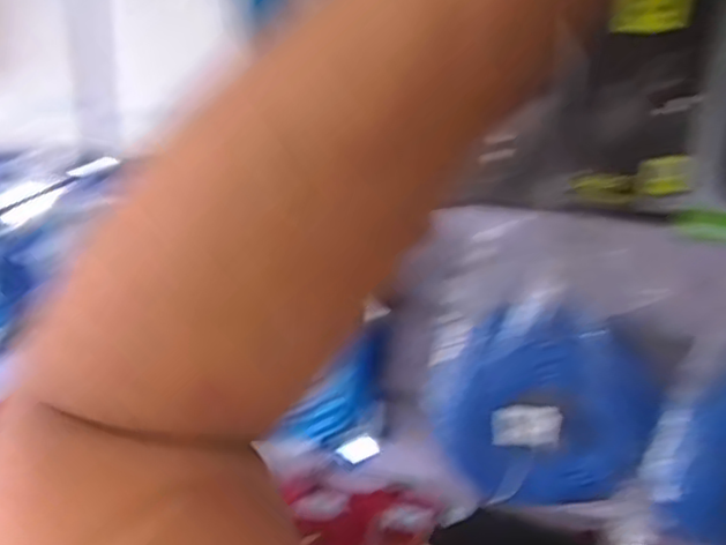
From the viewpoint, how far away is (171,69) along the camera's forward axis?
51.4cm

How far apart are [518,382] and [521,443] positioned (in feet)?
0.16

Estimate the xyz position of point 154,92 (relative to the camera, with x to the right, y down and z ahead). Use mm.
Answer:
(-137, -118, 523)

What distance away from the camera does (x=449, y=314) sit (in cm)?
62.0

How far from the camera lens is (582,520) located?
0.68 m

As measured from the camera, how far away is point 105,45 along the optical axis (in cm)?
50.7

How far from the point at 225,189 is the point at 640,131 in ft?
1.10

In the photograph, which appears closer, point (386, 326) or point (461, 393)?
point (461, 393)

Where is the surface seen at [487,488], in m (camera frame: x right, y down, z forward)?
(0.106, 0.183, 0.636)

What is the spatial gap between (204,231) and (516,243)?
39.7 cm

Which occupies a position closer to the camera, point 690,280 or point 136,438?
point 136,438

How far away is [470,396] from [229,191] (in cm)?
45.3

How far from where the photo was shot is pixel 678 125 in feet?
1.48

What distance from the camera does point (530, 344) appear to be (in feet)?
1.90

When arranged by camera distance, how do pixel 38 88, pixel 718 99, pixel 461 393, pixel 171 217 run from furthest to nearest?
pixel 461 393 → pixel 38 88 → pixel 718 99 → pixel 171 217

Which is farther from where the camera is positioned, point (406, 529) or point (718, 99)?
point (406, 529)

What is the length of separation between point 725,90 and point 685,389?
0.726ft

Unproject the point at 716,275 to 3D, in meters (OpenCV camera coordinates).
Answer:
(0.245, 0.002, 0.515)

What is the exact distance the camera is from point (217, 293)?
0.20 meters

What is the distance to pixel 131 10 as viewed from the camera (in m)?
0.49

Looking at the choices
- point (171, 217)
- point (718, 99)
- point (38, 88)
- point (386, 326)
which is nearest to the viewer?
point (171, 217)

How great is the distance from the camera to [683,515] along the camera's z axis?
1.748 ft

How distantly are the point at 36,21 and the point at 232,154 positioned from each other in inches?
14.61
